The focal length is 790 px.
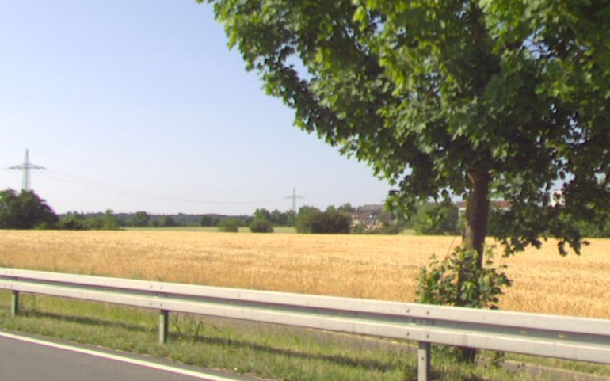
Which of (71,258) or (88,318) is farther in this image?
(71,258)

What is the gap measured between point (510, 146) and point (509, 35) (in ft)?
3.53

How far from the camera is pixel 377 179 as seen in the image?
10443 mm

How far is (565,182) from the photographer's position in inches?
402

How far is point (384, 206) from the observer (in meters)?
9.01

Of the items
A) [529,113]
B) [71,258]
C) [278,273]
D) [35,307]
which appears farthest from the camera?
[71,258]

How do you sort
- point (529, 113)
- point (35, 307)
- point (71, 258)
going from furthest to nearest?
point (71, 258), point (35, 307), point (529, 113)

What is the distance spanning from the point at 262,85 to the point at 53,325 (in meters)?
4.56

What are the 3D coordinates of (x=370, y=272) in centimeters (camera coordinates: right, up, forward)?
(219, -266, 2603)

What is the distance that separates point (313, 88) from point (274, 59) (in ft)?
1.79

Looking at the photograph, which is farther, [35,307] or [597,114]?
[35,307]

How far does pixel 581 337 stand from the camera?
49.0 ft

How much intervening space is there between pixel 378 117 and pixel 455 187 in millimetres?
2202

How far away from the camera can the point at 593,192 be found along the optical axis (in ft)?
28.0

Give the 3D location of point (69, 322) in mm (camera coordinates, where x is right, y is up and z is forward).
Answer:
(-3359, -1860, 11851)

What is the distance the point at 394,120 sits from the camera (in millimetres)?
8910

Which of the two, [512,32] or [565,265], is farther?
[565,265]

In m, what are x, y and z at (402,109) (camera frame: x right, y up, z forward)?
(1.17, 0.95, 9.47)

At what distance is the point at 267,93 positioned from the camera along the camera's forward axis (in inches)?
373

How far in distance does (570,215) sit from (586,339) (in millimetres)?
7705

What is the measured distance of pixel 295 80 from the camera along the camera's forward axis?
9333 millimetres

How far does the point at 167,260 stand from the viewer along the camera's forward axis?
108ft

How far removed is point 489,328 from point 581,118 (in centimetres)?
974
